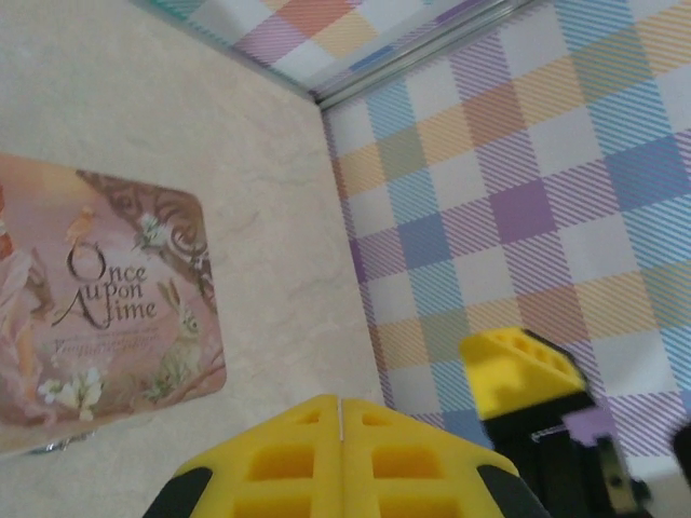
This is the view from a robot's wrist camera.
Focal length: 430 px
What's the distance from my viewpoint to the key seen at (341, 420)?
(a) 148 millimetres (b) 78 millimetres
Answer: (b) 78 millimetres
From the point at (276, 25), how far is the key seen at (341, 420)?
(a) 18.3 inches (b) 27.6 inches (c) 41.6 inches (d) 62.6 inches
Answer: (b) 27.6 inches
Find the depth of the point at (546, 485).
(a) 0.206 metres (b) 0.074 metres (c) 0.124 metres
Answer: (a) 0.206 metres
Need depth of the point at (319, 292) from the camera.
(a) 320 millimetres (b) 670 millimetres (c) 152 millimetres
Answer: (b) 670 millimetres
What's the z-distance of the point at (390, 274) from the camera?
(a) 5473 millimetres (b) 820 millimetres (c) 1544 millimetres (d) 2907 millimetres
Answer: (b) 820 millimetres
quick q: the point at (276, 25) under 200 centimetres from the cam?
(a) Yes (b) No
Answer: (a) Yes
